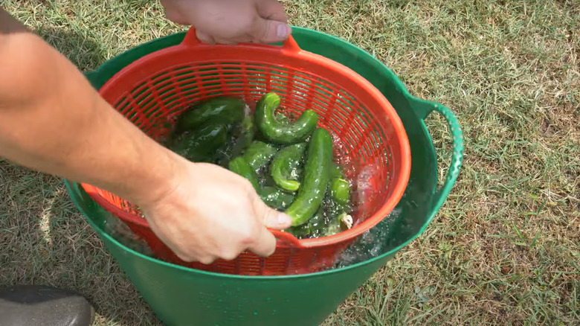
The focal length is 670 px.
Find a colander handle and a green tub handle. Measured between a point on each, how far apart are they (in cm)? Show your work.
Colander handle: at (196, 42), depth ≈ 80.7 cm
Green tub handle: at (457, 145), depth ≈ 69.0 cm
Difference across the image ≈ 31.4 cm
Depth difference = 80.7 - 69.0 = 11.7 cm
Total distance = √(difference across the image² + depth difference²) = √(31.4² + 11.7²) = 33.5 cm
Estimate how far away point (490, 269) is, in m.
0.954
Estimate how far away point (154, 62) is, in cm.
80.0
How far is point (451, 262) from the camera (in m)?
0.952
